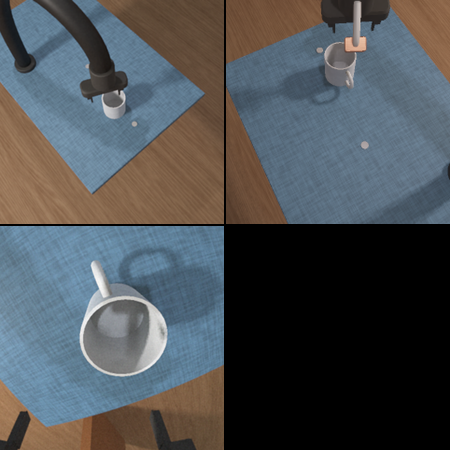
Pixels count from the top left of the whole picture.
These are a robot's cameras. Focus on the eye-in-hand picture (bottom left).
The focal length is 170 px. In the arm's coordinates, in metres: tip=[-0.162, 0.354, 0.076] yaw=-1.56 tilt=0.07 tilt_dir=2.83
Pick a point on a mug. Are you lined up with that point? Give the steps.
Mug: at (121, 328)
Going straight down, the gripper lands at: (92, 363)
Offset right in the picture ≈ 0.038 m
Offset up in the picture ≈ 0.000 m
Picture right, in the arm's axes = (cos(yaw), sin(yaw)) = (cos(-1.56), sin(-1.56)) = (0.011, -1.000)
Picture up, in the arm's axes = (-sin(yaw), cos(yaw)) = (1.000, 0.011)
Move = offset right * picture right + offset up * picture up = 0.038 * (0.011, -1.000) + 0.000 * (1.000, 0.011) = (0.000, -0.038) m
Target = tip + move = (-0.162, 0.354) + (0.000, -0.038) = (-0.162, 0.316) m
Length of the move = sqrt(0.000^2 + (-0.038)^2) = 0.038 m
Lined up (within 0.02 m)? 0.038 >= 0.02, so no
